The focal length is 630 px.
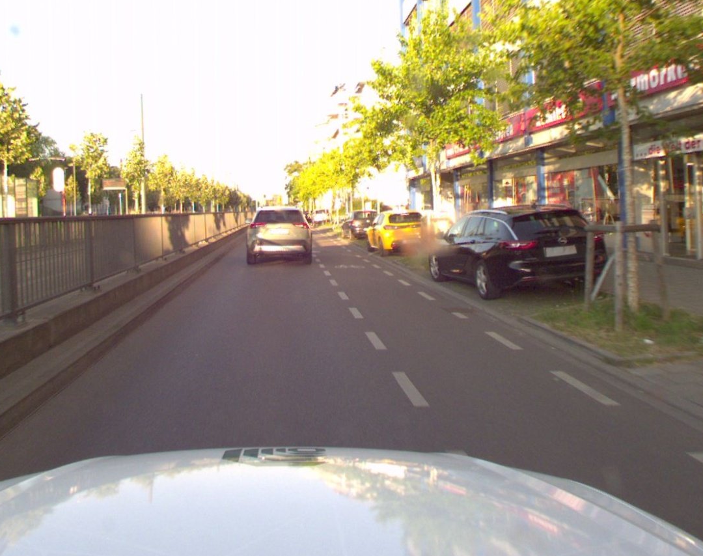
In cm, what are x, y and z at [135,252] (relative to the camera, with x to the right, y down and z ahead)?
(-375, -43, 1044)

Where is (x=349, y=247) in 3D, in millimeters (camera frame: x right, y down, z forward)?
(-260, -1243, 25667)

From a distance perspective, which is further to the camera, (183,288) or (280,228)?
(280,228)

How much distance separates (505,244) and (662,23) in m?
3.81

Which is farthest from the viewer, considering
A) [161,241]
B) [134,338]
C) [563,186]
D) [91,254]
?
[563,186]

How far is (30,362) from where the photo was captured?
17.9 feet

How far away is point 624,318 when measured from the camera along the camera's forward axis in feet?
25.9

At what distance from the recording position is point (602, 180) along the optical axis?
58.5 ft

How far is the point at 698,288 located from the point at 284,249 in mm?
9455

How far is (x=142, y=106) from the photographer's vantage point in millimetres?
42495

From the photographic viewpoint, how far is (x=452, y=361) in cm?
668

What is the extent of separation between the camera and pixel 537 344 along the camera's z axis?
302 inches

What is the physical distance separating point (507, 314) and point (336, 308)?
8.09 feet

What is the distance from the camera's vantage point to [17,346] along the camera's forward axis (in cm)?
527

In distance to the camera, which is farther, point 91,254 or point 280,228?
point 280,228

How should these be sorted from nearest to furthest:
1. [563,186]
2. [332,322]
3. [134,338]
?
[134,338] → [332,322] → [563,186]

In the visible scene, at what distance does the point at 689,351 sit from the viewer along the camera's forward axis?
6.67 m

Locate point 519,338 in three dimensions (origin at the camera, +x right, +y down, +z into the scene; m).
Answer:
(1.90, 0.67, 7.92)

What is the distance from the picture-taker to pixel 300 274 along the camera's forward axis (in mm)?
14918

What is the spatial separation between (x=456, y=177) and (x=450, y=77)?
626 inches

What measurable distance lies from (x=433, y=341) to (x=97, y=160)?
27.6 metres

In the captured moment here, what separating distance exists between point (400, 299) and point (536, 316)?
277 centimetres

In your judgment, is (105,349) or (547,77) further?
(547,77)
